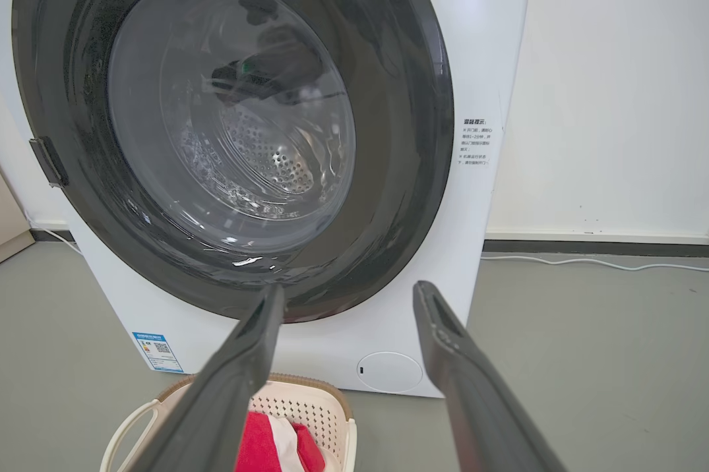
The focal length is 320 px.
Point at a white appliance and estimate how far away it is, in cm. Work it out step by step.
Pixel: (268, 132)
Edge pixels: (66, 198), (490, 198)
Size in pixels = 490 − 66 = 424 px
Real size ≈ 52.7 cm
Distance from the camera = focal length × real size ÷ size in pixels = 320 × 52.7 ÷ 424 = 39.8 cm
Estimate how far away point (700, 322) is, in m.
0.650
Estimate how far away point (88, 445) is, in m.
0.543
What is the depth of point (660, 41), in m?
0.609
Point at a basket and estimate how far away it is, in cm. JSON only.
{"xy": [295, 397], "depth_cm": 47.5}
